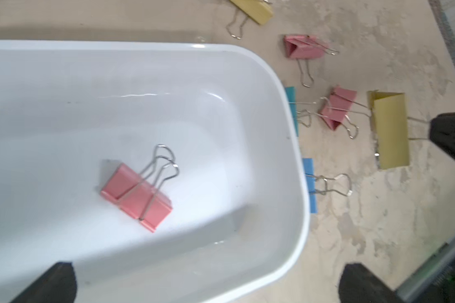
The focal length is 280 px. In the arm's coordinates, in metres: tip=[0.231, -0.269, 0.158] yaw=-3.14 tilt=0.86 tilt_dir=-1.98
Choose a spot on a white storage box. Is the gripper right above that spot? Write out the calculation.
White storage box: at (92, 44)
Spot straight below the gripper: (137, 239)
Gap right in the image ≈ -0.047 m
Gap up in the image ≈ 0.111 m
Image right, in the arm's axes = (cos(yaw), sin(yaw)) = (cos(-3.14), sin(-3.14)) = (-1.000, -0.002)
Image up, in the arm's axes = (-sin(yaw), cos(yaw)) = (0.002, -1.000)
Move = gap right * image right + gap up * image up = -0.047 * (-1.000, -0.002) + 0.111 * (0.002, -1.000) = (0.047, -0.111) m
Goal = tip + move = (0.231, -0.269) + (0.047, -0.111) = (0.278, -0.380) m
Length of the move = sqrt(0.047^2 + (-0.111)^2) = 0.121 m
Lined up (within 0.02 m)? 0.121 >= 0.02, so no
